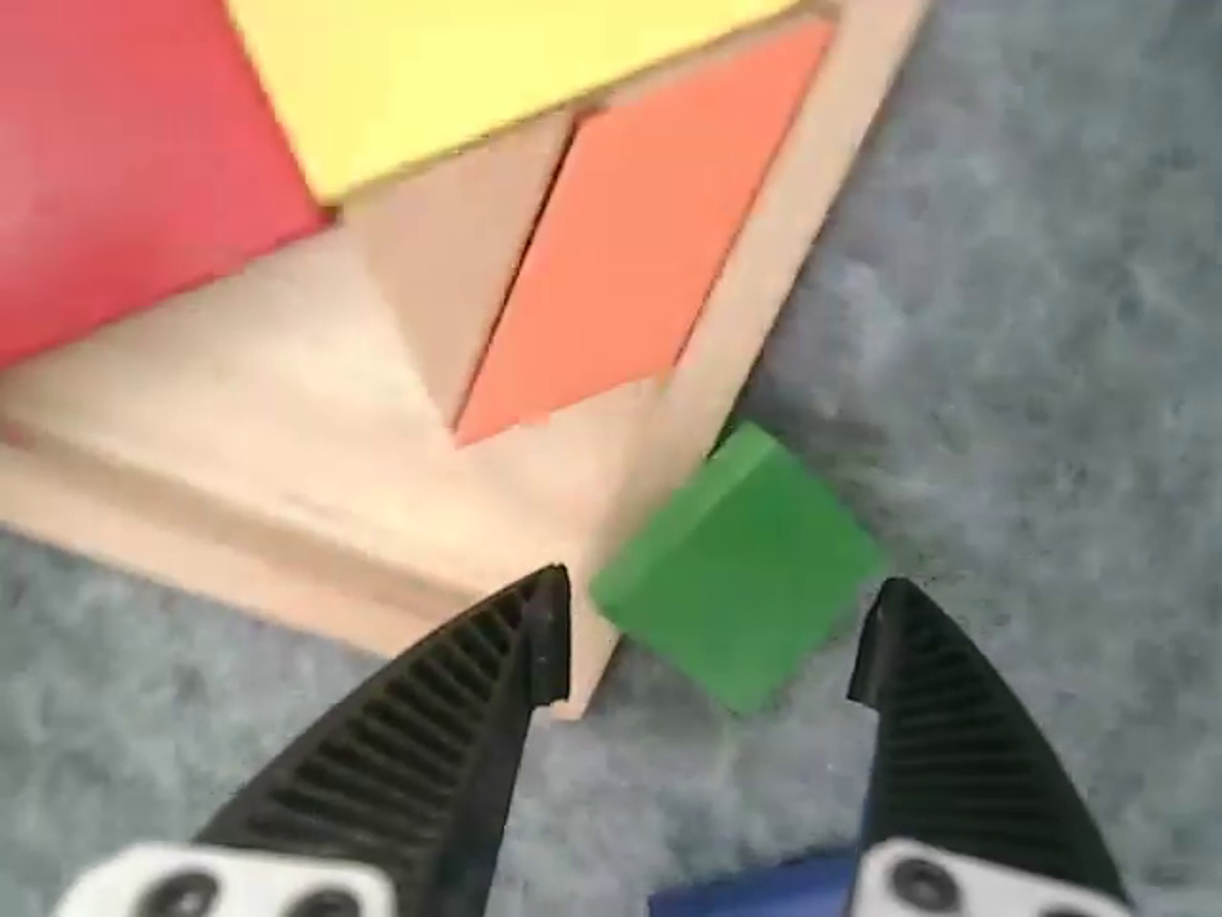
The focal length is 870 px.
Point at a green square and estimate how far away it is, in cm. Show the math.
Location: (743, 566)
Edges: (667, 658), (821, 478)
Apparent size = √((821 - 667)² + (658 - 478)²) = 237 px
True size ≈ 3.7 cm
Depth = focal length · true size / apparent size = 870 · 3.7 / 237 = 13.6 cm
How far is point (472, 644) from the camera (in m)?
0.109
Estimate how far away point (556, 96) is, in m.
0.119
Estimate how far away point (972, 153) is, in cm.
13.0
